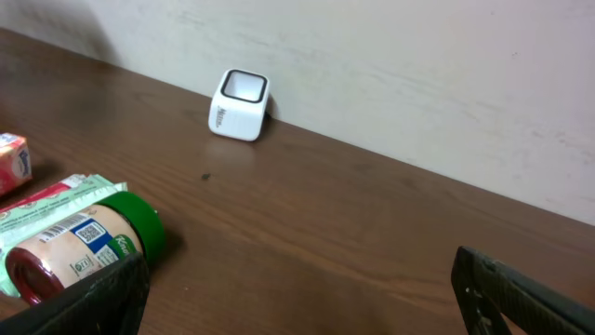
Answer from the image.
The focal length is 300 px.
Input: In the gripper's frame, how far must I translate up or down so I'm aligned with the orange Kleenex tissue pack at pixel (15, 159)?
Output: 4.4 centimeters down
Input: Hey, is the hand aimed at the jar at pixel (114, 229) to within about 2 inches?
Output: Nope
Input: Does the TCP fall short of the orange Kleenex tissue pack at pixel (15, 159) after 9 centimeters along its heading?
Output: Yep
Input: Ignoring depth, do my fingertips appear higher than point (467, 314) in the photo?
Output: Yep
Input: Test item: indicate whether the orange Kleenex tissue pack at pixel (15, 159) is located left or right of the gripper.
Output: Left
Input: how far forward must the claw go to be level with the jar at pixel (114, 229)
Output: 10.9 centimeters
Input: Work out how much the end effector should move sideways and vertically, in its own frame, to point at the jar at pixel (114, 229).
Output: 13.4 centimeters left / 6.3 centimeters down
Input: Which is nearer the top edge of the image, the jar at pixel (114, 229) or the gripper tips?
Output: The jar at pixel (114, 229)
